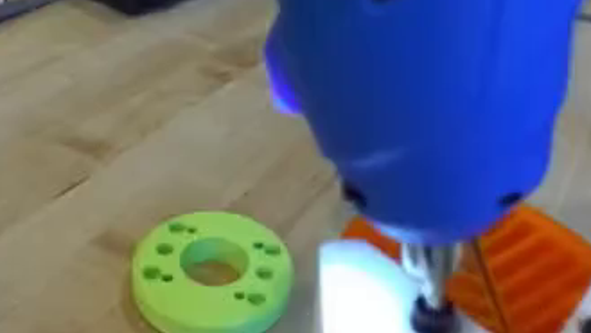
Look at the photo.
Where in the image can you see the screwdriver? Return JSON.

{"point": [441, 6]}

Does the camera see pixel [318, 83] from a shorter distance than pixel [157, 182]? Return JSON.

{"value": true}

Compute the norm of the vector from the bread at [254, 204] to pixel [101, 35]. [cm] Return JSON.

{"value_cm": null}

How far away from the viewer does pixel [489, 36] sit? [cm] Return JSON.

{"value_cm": 10.3}

